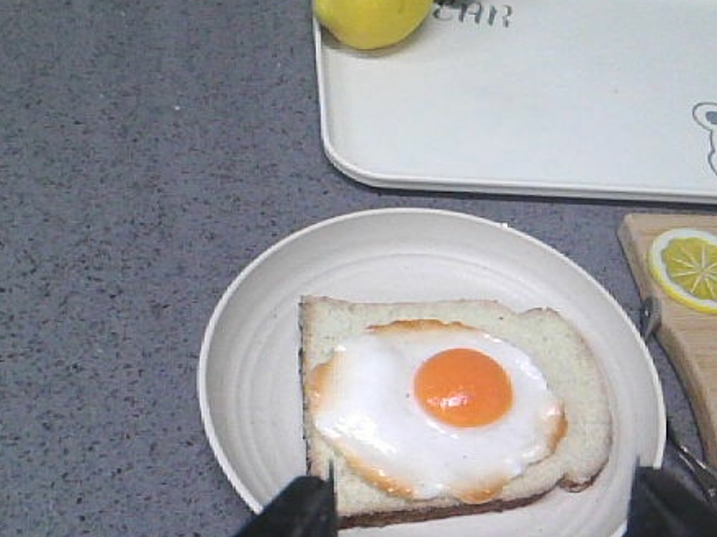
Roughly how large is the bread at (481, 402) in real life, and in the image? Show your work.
Actual span ≈ 13.4 cm
Opposite edges: (302, 413), (606, 396)
Span in pixels = √((606 - 302)² + (413 - 396)²) = 304 px
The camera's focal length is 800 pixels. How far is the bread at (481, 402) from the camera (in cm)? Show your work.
Depth = focal length × actual span / span in pixels = 800 × 13.4 / 304 = 35.3 cm
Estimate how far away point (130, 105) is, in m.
0.443
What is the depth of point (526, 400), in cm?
34.5
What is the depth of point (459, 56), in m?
0.538
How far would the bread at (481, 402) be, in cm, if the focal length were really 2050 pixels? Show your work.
Depth = focal length × actual span / span in pixels = 2050 × 13.4 / 304 = 90.4 cm
